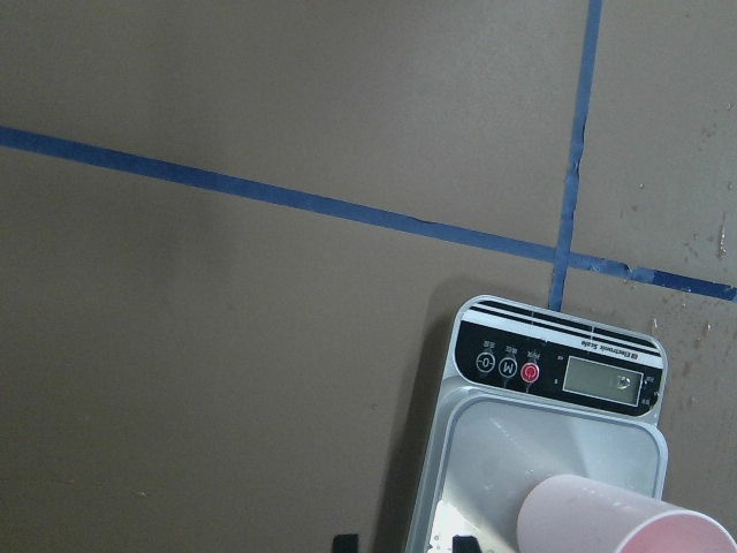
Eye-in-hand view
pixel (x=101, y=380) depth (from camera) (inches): 11.1
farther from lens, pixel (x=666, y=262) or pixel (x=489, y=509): pixel (x=666, y=262)
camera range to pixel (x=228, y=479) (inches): 11.6
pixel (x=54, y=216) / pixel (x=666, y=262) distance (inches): 14.8
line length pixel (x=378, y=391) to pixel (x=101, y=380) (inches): 5.9
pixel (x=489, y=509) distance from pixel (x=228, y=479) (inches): 5.7
